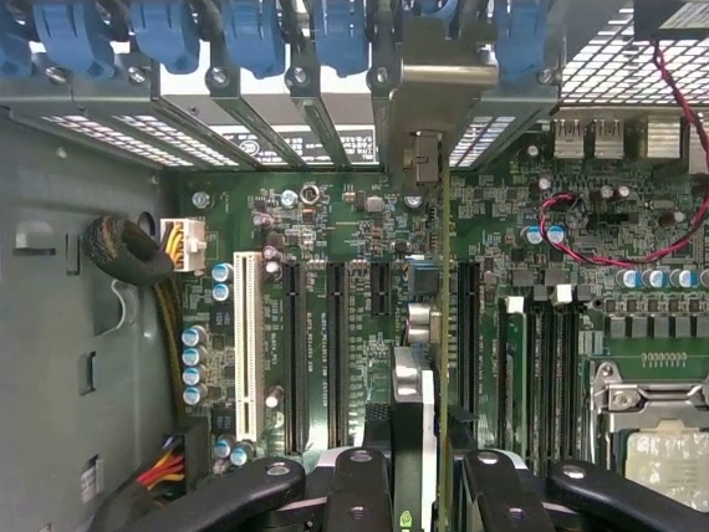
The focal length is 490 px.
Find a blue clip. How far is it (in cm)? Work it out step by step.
Pixel: (251, 30)
Opposite edges: (226, 41), (280, 31)
Apparent size = sqrt((280 - 226)^2 + (41 - 31)^2) = 55 px
True size: about 1.2 cm
Distance from the camera = focal length * true size / apparent size = 490 * 1.2 / 55 = 10.7 cm
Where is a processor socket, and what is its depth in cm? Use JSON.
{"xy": [667, 441], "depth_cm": 22.9}
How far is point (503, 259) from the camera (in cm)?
23.3
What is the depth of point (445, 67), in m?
0.113
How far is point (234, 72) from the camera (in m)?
0.121
